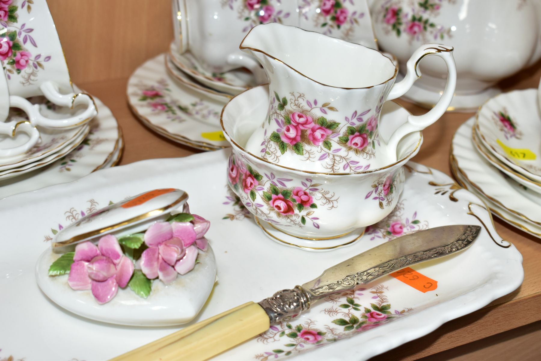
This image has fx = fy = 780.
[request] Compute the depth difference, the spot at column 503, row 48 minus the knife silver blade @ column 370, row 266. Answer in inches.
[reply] about 5.3 in
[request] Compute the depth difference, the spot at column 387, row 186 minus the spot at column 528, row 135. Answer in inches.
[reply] about -4.8 in
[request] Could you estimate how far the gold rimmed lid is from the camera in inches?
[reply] about 13.6 in
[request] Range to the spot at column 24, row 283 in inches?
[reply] about 14.7 in
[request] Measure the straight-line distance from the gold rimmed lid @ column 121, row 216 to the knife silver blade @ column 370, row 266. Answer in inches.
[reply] about 5.0 in
